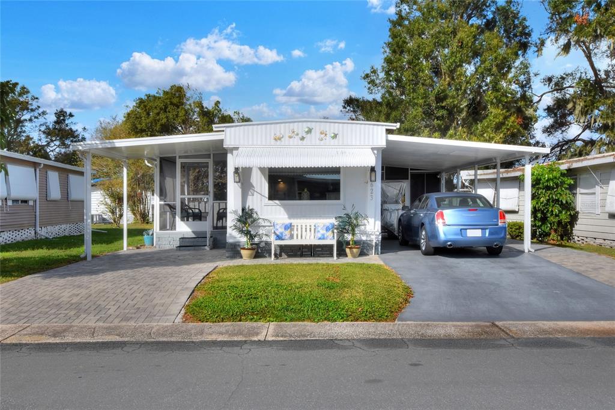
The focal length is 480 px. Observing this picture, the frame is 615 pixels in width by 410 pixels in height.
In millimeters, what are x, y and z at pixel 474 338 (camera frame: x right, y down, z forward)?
(2005, 1602, 5727)

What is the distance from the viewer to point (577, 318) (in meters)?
6.38

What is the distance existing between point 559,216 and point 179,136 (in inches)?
444

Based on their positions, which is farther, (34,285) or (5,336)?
(34,285)

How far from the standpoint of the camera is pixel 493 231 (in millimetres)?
10406

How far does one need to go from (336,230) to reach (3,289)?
259 inches

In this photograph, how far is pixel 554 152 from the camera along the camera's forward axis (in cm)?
2527

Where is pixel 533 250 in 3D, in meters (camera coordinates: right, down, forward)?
(5.66, 1.14, 11.98)

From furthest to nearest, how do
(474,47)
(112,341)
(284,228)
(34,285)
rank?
(474,47) → (284,228) → (34,285) → (112,341)

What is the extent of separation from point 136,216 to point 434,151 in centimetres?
1982

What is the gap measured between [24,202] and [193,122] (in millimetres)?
12847

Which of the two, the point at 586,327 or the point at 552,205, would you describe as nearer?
the point at 586,327

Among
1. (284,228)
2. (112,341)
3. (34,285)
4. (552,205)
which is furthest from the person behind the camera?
(552,205)

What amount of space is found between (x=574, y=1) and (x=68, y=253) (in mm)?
20938

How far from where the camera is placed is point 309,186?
1187 cm

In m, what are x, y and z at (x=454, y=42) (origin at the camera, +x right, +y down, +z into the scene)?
(7.06, -7.78, 22.97)

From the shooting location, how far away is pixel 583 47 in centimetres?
2009

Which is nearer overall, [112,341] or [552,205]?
[112,341]

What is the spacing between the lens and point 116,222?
91.5ft

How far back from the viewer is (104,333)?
19.4 feet

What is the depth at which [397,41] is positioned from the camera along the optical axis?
2522 centimetres

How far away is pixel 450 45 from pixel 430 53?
1.03m

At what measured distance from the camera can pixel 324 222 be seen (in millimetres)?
11164
